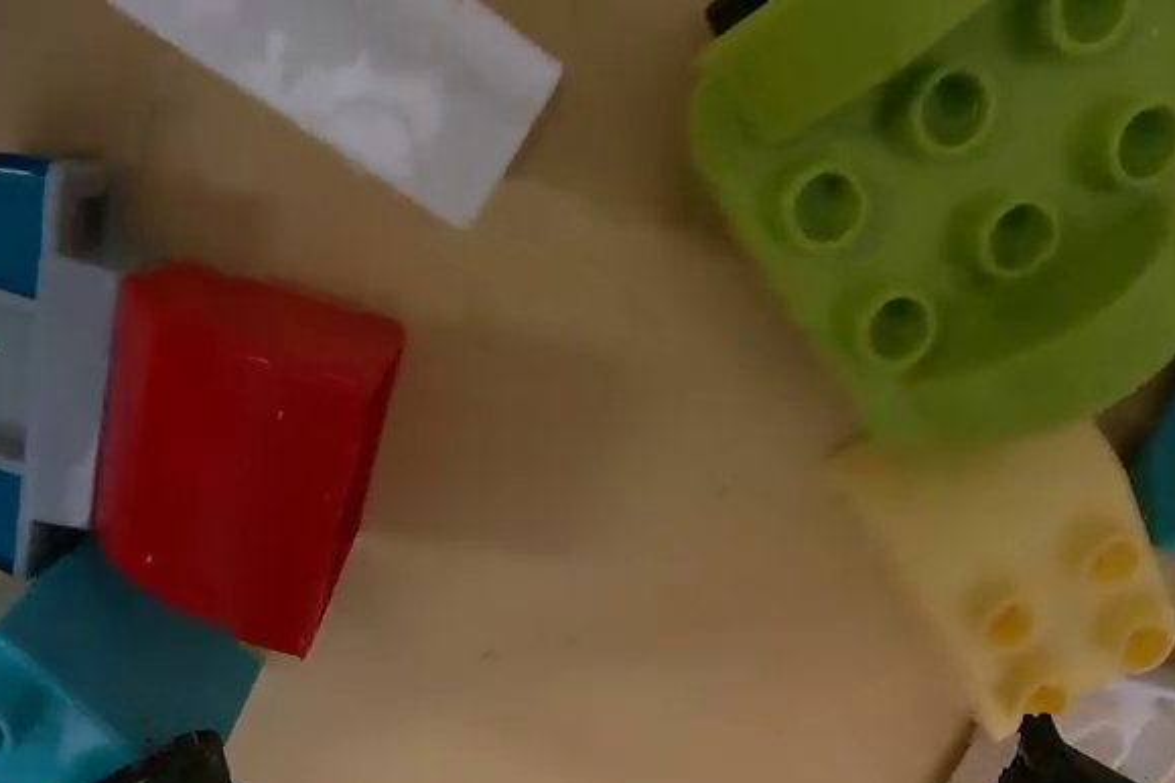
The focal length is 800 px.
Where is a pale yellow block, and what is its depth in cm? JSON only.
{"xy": [1029, 558], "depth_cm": 10.8}
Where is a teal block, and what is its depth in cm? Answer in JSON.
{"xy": [108, 672], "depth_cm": 9.3}
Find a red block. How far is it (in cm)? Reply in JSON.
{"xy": [250, 449], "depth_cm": 8.1}
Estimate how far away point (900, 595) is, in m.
0.13
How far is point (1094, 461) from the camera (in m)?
0.11
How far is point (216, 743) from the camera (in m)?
0.09
